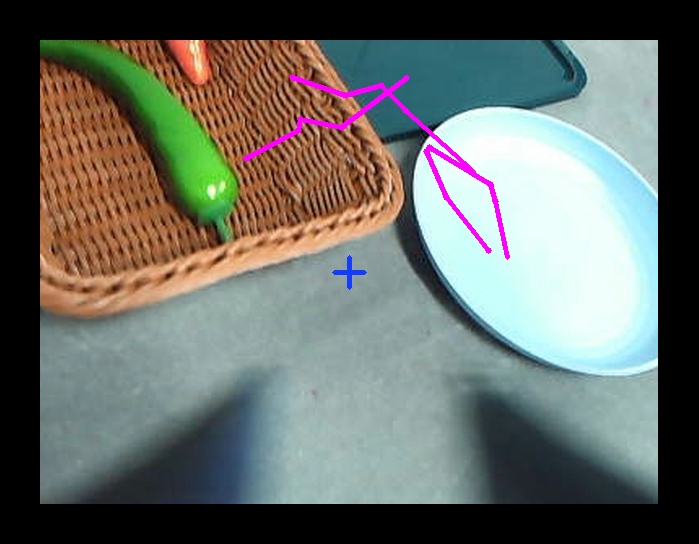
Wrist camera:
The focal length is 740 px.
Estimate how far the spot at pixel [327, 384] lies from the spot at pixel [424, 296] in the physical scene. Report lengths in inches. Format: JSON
{"result_in": 3.4}
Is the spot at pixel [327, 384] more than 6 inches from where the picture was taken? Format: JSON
{"result": true}
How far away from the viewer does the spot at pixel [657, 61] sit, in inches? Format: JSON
{"result_in": 25.7}
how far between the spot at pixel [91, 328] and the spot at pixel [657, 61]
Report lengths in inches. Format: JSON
{"result_in": 21.3}
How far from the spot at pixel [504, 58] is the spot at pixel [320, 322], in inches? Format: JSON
{"result_in": 11.7}
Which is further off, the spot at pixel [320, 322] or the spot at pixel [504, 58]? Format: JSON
{"result": "spot at pixel [504, 58]"}
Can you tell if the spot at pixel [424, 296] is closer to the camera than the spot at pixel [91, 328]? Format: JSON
{"result": false}
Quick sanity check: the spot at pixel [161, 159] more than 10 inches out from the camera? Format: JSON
{"result": true}
